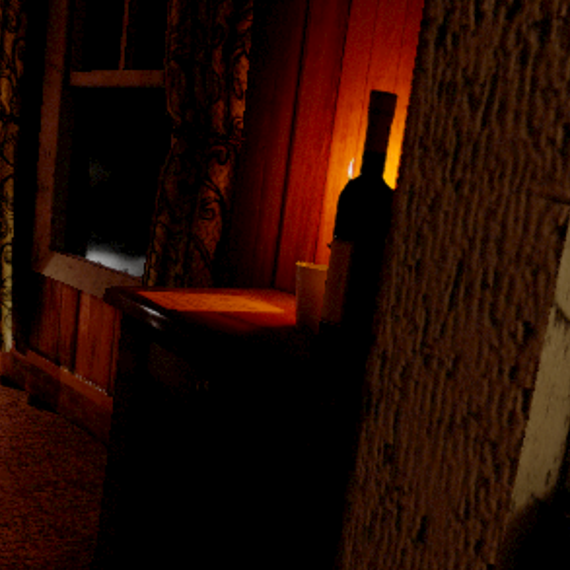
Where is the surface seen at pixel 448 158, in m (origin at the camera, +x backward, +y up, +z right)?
(-0.68, 0.14, 0.19)

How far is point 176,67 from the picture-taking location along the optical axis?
1.99 metres

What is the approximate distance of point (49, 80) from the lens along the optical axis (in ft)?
9.63

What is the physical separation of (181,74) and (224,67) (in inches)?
7.8

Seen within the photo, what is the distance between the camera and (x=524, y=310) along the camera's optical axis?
2.00 ft

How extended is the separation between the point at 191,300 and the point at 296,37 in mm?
869

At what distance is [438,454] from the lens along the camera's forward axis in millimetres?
683

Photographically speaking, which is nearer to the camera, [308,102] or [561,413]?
[561,413]

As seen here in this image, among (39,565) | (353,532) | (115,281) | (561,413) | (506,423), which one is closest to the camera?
(506,423)

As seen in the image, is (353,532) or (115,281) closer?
(353,532)

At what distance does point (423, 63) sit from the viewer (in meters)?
0.71

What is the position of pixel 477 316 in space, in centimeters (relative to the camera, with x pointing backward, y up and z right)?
(-65, -3, 21)

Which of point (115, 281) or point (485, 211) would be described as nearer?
point (485, 211)

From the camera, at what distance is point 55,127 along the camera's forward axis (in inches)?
116

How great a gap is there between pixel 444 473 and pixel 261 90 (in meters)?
1.54

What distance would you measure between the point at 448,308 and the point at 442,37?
30 cm

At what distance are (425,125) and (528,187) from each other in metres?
0.15

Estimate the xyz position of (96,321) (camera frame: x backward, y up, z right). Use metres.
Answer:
(-2.72, -0.16, -0.74)

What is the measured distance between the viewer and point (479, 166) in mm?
652

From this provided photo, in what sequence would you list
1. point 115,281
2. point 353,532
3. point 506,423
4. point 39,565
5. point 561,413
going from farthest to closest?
point 115,281, point 39,565, point 353,532, point 561,413, point 506,423

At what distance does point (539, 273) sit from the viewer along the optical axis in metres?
0.60

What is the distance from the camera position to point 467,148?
0.66 metres

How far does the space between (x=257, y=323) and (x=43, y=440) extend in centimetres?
169
